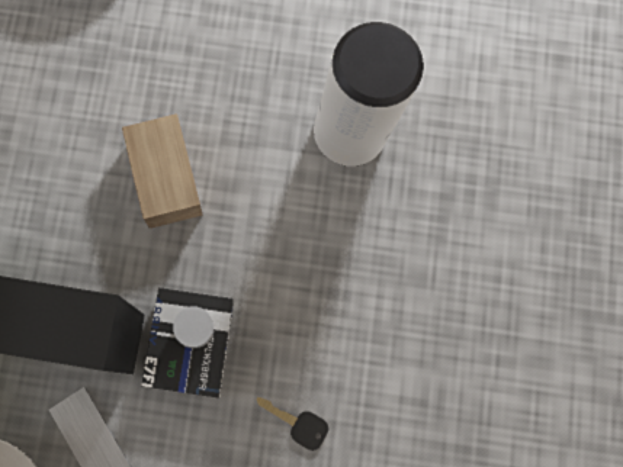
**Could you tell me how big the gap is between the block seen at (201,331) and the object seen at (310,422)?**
2.5 centimetres

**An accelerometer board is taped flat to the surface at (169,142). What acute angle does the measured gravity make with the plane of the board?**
90 deg

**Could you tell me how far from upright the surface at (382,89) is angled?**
90 deg

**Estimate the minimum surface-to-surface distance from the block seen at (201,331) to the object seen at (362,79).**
12.4 centimetres

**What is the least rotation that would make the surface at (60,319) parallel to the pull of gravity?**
90 deg

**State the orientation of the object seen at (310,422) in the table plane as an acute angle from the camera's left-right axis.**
30 deg

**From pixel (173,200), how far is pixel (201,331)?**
9.0 centimetres

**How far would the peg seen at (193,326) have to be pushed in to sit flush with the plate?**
1.6 centimetres

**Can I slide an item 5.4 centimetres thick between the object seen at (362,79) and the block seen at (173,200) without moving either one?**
Yes

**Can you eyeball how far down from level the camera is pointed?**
78 deg

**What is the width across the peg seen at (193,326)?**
2.5 centimetres

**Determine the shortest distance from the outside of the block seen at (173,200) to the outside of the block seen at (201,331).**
4.6 centimetres

